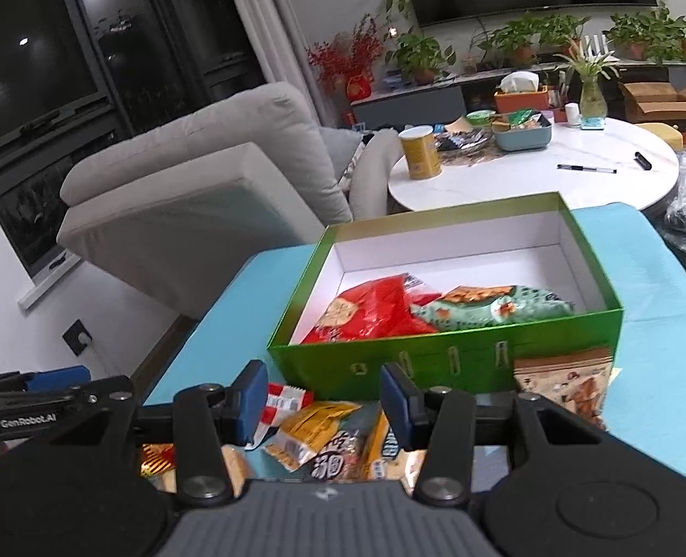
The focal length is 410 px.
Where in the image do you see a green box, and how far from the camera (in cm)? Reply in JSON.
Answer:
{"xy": [450, 363], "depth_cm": 28.4}

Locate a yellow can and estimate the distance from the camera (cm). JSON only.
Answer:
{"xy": [420, 151], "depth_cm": 91.8}

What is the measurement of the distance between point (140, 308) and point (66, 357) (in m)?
0.347

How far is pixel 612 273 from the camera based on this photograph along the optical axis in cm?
35.4

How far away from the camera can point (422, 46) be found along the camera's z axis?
6.622 ft

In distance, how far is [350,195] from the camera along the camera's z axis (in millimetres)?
879

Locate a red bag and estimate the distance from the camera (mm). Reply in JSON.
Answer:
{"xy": [363, 314], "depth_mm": 339}

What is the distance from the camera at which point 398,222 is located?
45.3 cm

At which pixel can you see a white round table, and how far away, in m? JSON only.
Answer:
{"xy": [537, 178], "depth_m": 0.788}

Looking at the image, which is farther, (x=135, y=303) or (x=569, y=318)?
(x=135, y=303)

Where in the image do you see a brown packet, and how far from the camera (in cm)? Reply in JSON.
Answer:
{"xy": [565, 385], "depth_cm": 24.0}

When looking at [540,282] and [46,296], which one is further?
[46,296]

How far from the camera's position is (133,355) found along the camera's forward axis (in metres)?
1.232

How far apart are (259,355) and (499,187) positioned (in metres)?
0.626

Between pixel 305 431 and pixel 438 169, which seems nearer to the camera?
pixel 305 431

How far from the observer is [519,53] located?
74.03 inches

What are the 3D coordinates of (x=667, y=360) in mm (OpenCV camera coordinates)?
(267, 67, 248)

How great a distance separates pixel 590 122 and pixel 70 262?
5.174ft

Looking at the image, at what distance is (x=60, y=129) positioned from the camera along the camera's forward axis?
3.424 feet

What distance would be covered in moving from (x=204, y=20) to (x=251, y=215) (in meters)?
1.895

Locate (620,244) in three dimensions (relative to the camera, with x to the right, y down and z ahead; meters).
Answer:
(0.318, -0.038, 0.384)

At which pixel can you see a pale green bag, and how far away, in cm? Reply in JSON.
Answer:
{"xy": [494, 309], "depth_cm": 29.0}

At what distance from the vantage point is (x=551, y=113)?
3.343ft
